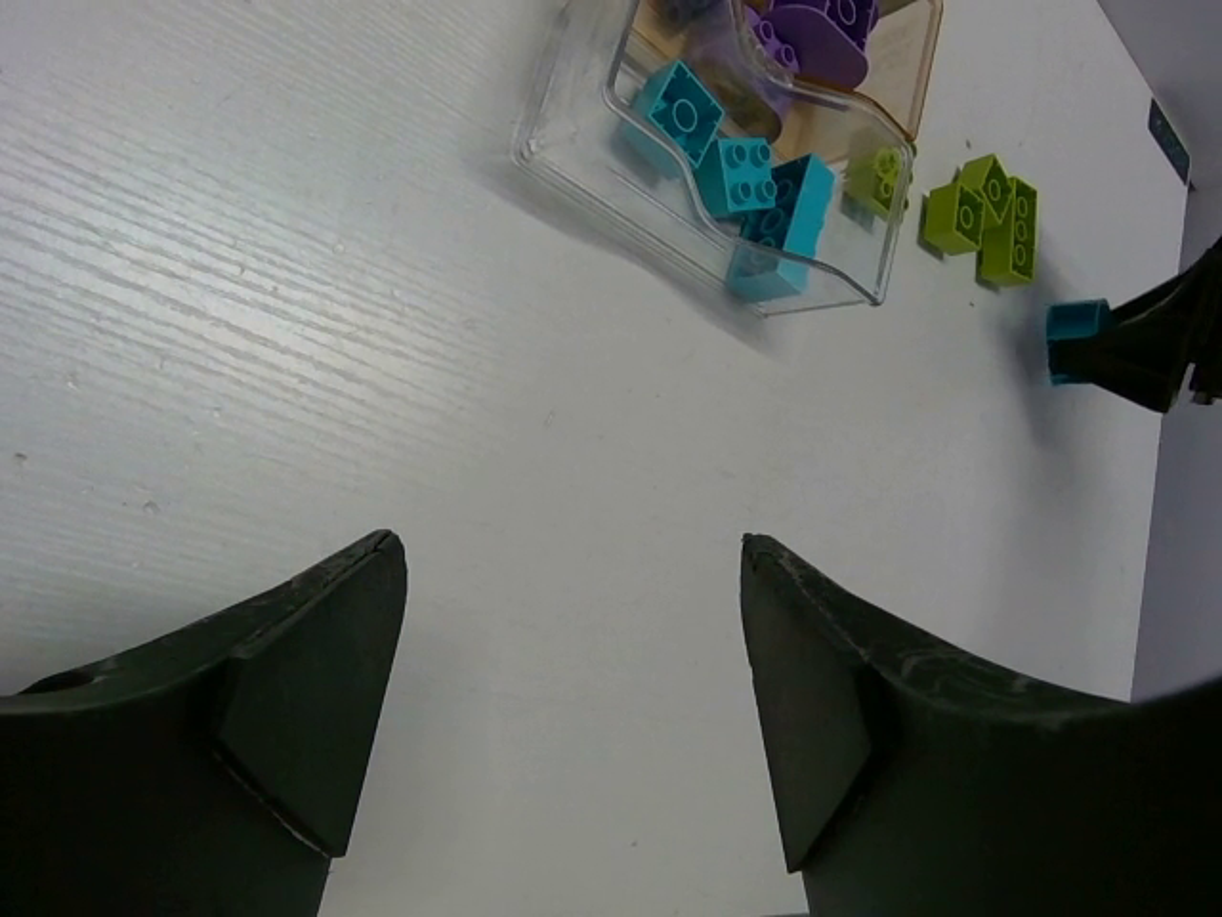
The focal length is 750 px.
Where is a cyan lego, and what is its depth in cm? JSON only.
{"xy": [736, 182], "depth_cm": 33.2}
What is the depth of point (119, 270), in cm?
21.7
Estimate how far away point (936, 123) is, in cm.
46.8
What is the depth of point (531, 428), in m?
0.298
